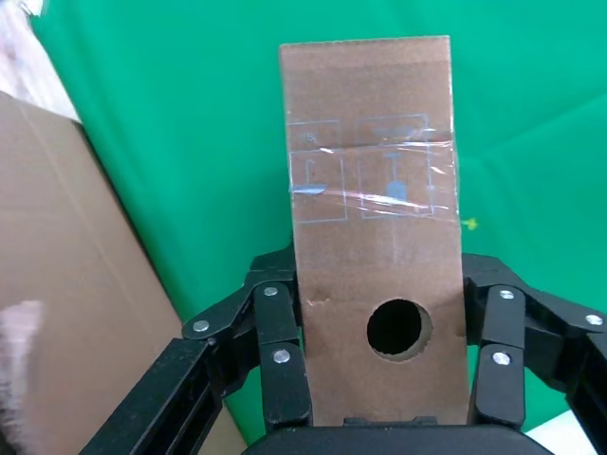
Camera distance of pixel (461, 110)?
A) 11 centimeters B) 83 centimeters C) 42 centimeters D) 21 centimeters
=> C
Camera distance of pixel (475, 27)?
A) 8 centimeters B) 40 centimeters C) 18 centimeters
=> B
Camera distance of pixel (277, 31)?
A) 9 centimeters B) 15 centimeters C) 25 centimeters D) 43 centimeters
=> D
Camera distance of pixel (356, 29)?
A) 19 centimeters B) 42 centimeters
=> B
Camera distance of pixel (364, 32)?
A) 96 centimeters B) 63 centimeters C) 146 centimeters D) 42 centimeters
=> D
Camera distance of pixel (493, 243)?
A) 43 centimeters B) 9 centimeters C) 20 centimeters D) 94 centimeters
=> A
